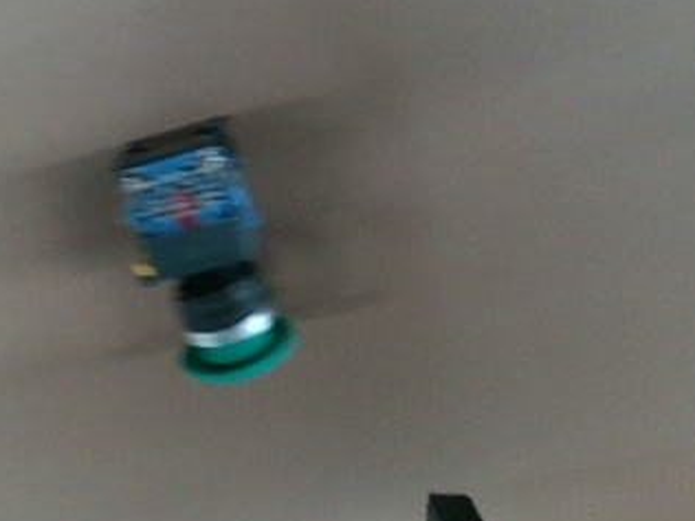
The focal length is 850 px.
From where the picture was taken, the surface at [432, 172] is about 0.28 m away.
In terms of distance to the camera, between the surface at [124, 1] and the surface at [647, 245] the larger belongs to the surface at [647, 245].
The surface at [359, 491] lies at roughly 0.34 m from the camera.
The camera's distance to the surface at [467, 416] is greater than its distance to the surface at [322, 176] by 0.05 m.
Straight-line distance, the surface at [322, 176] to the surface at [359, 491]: 0.13 m.
